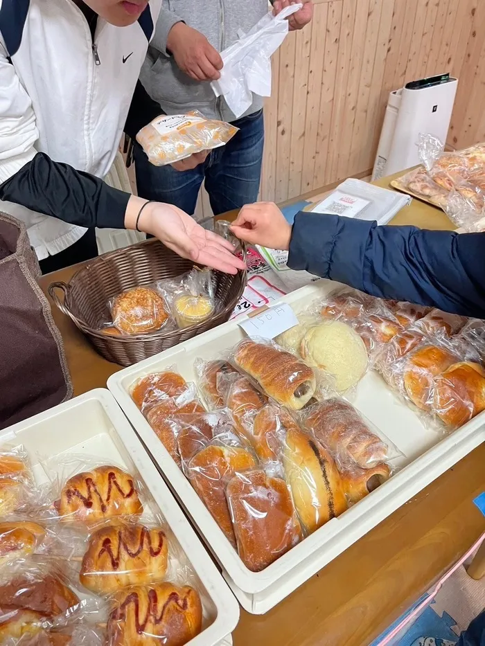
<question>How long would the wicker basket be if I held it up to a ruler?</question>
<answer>327 mm</answer>
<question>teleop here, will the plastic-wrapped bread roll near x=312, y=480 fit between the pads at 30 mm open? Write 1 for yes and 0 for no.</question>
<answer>0</answer>
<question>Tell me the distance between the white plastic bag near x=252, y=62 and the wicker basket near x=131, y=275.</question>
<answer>548 mm</answer>
